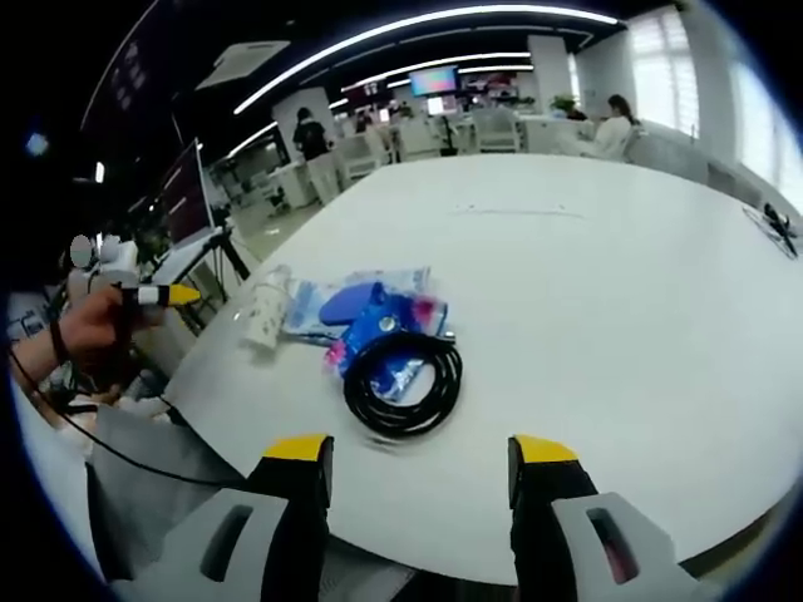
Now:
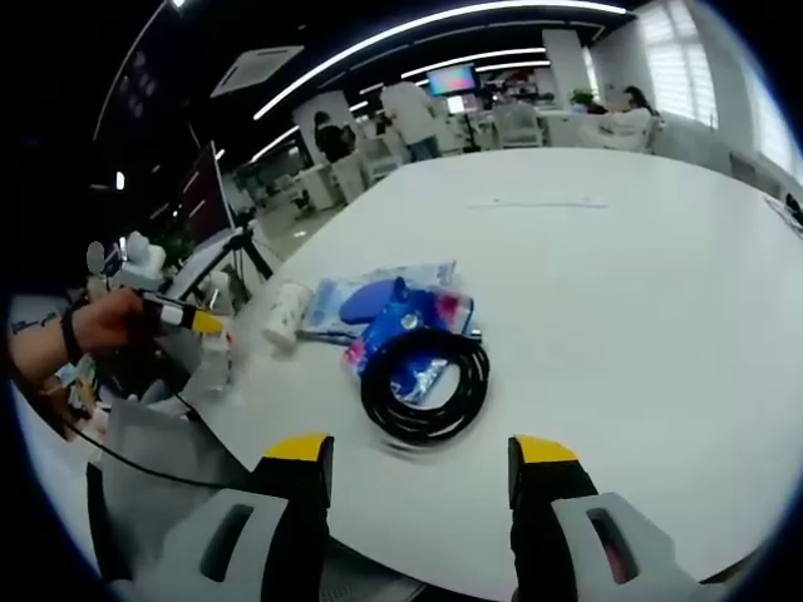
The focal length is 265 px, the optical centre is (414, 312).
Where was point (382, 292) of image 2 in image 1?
[360, 296]
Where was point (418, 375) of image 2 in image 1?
[396, 375]
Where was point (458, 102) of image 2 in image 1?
[438, 103]
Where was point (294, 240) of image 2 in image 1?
[269, 238]
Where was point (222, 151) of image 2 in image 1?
[201, 145]
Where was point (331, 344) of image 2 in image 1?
[312, 345]
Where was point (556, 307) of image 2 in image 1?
[525, 312]
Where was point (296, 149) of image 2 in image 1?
[274, 145]
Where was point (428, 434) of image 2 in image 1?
[406, 429]
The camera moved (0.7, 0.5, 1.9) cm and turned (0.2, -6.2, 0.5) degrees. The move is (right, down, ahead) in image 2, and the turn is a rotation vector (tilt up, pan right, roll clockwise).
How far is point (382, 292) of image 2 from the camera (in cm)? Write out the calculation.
Same point in image 1: (360, 296)
Lens distortion: small
With the camera's turn undone = (360, 296) rotated by (-0.2, 6.2, -0.5) degrees = (389, 298)
Disparity in x = 389 − 382 = 7 px, too small to triangulate
Estimated depth ≈ 35.5 cm
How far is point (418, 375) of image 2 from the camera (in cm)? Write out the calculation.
Same point in image 1: (396, 375)
Lens distortion: small
With the camera's turn undone = (396, 375) rotated by (-0.2, 6.2, -0.5) degrees = (425, 376)
Disparity in x = 425 − 418 = 7 px, too small to triangulate
Estimated depth ≈ 24.8 cm
